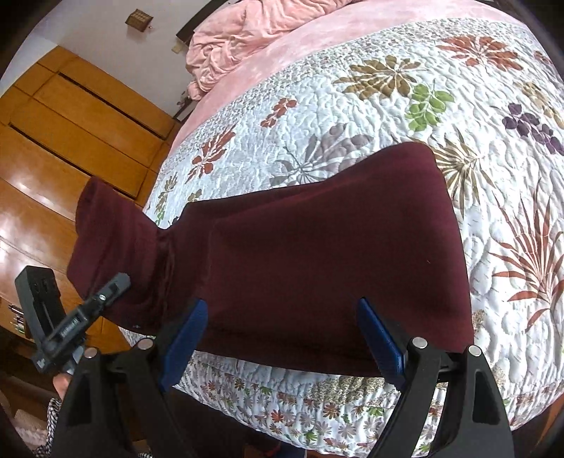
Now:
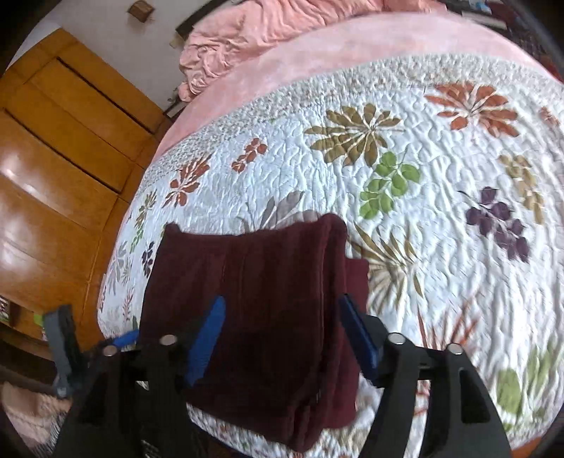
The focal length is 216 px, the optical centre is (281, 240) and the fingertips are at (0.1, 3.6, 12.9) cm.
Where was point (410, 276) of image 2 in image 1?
[478, 171]
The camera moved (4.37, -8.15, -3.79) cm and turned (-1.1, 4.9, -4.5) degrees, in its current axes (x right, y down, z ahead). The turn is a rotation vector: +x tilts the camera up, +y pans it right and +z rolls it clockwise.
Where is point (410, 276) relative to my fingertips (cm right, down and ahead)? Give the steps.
In image 1: (478, 171)
Lens distortion: too large to triangulate
Depth ≈ 17.1 cm
Right of the camera ≈ 11.9 cm
Down from the camera ≈ 3.3 cm
From the fingertips = (right, down, depth) − fingertips = (11.9, 3.3, 17.1) − (0.1, 3.6, 12.9) = (11.8, -0.3, 4.2) cm
Between the fingers? no
